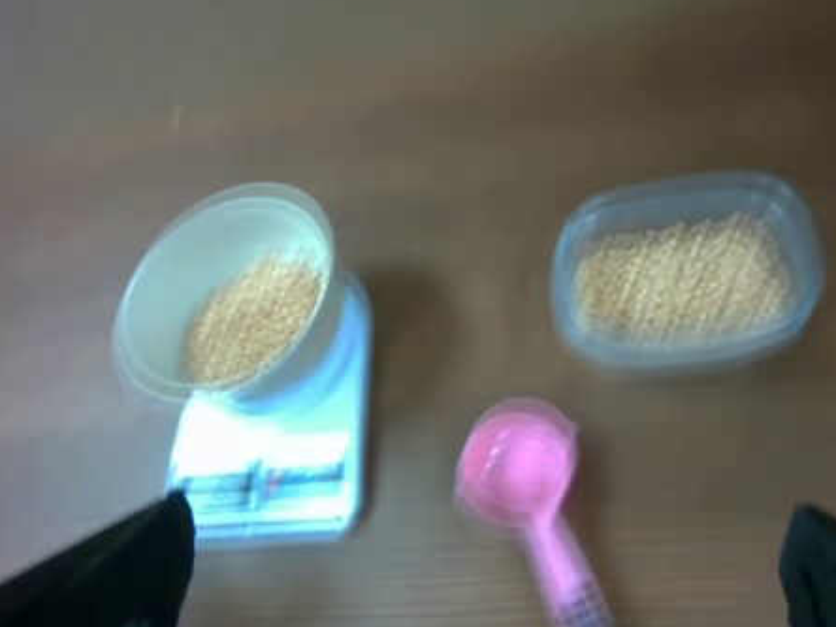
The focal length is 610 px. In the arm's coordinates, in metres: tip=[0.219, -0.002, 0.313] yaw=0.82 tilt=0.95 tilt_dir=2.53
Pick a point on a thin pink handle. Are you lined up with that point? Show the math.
Thin pink handle: at (567, 584)
Spot straight below the gripper: (592, 616)
Error right in the picture ≈ -0.013 m
Error up in the picture ≈ 0.017 m
Picture right, in the arm's axes = (cos(yaw), sin(yaw)) = (cos(0.82), sin(0.82)) = (0.682, 0.731)
Picture up, in the arm's axes = (-sin(yaw), cos(yaw)) = (-0.731, 0.682)
Move = error right × picture right + error up × picture up = -0.013 × (0.682, 0.731) + 0.017 × (-0.731, 0.682) = (-0.021, 0.002) m
New position = tip + move = (0.219, -0.002) + (-0.021, 0.002) = (0.198, 0.000) m
Length of the move = √((-0.021)² + 0.002²) = 0.021 m
Lined up (within 0.02 m)? 0.021 ≥ 0.02, so no
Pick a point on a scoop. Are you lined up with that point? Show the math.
Scoop: at (522, 450)
Spot straight below the gripper: (592, 616)
Error right in the picture ≈ -0.041 m
Error up in the picture ≈ 0.104 m
Picture right, in the arm's axes = (cos(yaw), sin(yaw)) = (cos(0.82), sin(0.82)) = (0.682, 0.731)
Picture up, in the arm's axes = (-sin(yaw), cos(yaw)) = (-0.731, 0.682)
Move = error right × picture right + error up × picture up = -0.041 × (0.682, 0.731) + 0.104 × (-0.731, 0.682) = (-0.104, 0.041) m
New position = tip + move = (0.219, -0.002) + (-0.104, 0.041) = (0.115, 0.039) m
Length of the move = √((-0.104)² + 0.041²) = 0.112 m
Lined up (within 0.02 m)? 0.112 ≥ 0.02, so no
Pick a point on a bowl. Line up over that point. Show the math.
Bowl: at (690, 198)
Spot straight below the gripper: (592, 616)
Error right in the picture ≈ 0.089 m
Error up in the picture ≈ 0.257 m
Picture right, in the arm's axes = (cos(yaw), sin(yaw)) = (cos(0.82), sin(0.82)) = (0.682, 0.731)
Picture up, in the arm's axes = (-sin(yaw), cos(yaw)) = (-0.731, 0.682)
Move = error right × picture right + error up × picture up = 0.089 × (0.682, 0.731) + 0.257 × (-0.731, 0.682) = (-0.127, 0.240) m
New position = tip + move = (0.219, -0.002) + (-0.127, 0.240) = (0.092, 0.238) m
Length of the move = √((-0.127)² + 0.240²) = 0.272 m
Lined up to begin with (within 0.02 m)? 0.272 ≥ 0.02, so no
